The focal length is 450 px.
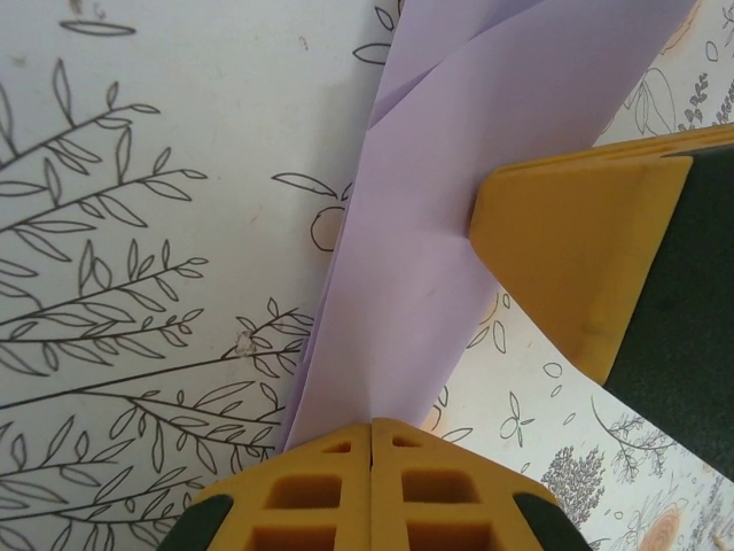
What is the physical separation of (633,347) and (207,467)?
0.071m

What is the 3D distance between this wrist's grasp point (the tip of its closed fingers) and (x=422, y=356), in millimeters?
21

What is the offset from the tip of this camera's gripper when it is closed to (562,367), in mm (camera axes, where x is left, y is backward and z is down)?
(-56, -37, -8)

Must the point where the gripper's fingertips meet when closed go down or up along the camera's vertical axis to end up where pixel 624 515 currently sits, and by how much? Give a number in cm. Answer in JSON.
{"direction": "down", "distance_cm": 6.4}

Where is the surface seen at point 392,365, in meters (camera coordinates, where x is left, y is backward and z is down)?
(-0.006, -0.092, 0.018)

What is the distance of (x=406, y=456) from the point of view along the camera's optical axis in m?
0.075

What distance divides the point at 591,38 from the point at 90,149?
103 mm

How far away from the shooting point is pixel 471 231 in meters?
0.093

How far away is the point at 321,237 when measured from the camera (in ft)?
0.259

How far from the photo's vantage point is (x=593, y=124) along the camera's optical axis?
10.9cm

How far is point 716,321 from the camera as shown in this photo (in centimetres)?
5.8

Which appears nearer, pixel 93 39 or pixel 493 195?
pixel 93 39

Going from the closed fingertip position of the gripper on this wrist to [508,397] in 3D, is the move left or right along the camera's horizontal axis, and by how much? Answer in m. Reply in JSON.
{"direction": "right", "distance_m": 0.037}

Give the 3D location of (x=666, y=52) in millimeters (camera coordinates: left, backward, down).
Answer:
(-83, -121, -61)

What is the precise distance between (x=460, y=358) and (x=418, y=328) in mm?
19

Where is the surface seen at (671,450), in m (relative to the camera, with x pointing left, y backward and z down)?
(-0.134, -0.194, 0.076)

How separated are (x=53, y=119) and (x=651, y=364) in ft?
0.283

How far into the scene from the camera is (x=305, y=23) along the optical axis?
0.225 feet

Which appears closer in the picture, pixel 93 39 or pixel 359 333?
pixel 93 39

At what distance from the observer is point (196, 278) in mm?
69

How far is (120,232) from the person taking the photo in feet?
0.204

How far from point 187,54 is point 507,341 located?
0.093 m

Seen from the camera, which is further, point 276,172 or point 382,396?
point 382,396

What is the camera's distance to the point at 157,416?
7.1cm

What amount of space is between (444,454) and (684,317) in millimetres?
41
